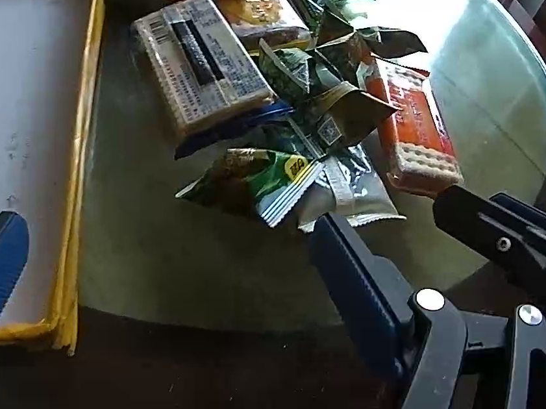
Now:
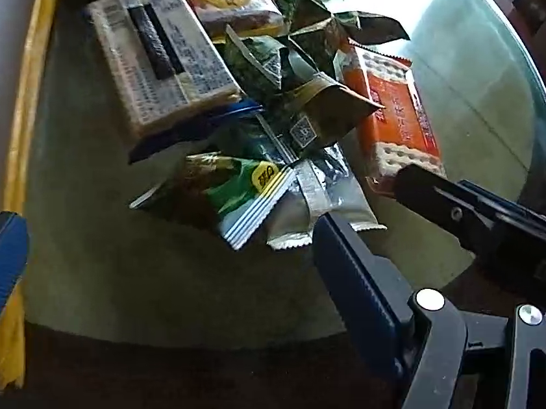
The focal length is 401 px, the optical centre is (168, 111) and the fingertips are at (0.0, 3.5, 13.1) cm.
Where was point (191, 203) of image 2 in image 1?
[230, 193]
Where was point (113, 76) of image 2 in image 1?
[160, 83]
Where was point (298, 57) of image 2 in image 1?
[325, 69]
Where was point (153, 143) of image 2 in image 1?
[195, 141]
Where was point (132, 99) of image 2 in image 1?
[178, 102]
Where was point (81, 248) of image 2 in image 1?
[128, 235]
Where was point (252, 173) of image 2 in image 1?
[285, 163]
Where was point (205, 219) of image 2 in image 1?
[243, 206]
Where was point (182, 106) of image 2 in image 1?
[222, 108]
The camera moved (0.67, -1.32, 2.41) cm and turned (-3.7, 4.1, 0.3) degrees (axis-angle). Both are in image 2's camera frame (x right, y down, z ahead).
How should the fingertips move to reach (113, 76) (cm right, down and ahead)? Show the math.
Same point in image 1: (160, 83)
Lens distortion: small
Corrected for the turn = (160, 83) rotated by (3.7, -4.1, -0.3) degrees = (131, 57)
Shift in y = 57 - 76 = -19 px
Pixels from centre = 57 - 111 = -54 px
Depth = (focal length * move down - pixels from centre * move ahead) / shift = (401 * (-1.32) - (-54) * 2.41) / (-19) = (-529.32 - (-130.14)) / (-19) = -399.18 / (-19) = 21.0 cm
Right of the camera = (x - centre x) * depth / focal length = (113 - 168) * 21.0 / 401 = -2.9 cm
Down from the camera = (y - centre y) * depth / focal length = (76 - 111) * 21.0 / 401 = -1.8 cm
From the fingertips = (right, down, depth) - fingertips = (-2.9, -1.8, 21.0) - (0.0, 3.5, 13.1) = (-2.9, -5.3, 7.9) cm
Between the fingers? no
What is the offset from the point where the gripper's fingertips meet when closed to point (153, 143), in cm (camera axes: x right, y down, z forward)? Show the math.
Same point in image 1: (195, 141)
Lens distortion: small
Corrected for the turn = (195, 141) rotated by (3.7, -4.1, -0.3) degrees = (166, 115)
Shift in y = 115 - 143 = -28 px
Pixels from centre = 115 - 111 = 4 px
Depth = (focal length * move down - pixels from centre * move ahead) / shift = (401 * (-1.32) - 4 * 2.41) / (-28) = (-529.32 - 9.64) / (-28) = -538.96 / (-28) = 19.2 cm
Right of the camera = (x - centre x) * depth / focal length = (153 - 168) * 19.2 / 401 = -0.7 cm
Down from the camera = (y - centre y) * depth / focal length = (143 - 111) * 19.2 / 401 = 1.5 cm
From the fingertips = (right, down, depth) - fingertips = (-0.7, 1.5, 19.2) - (0.0, 3.5, 13.1) = (-0.7, -2.0, 6.1) cm
Between the fingers? no
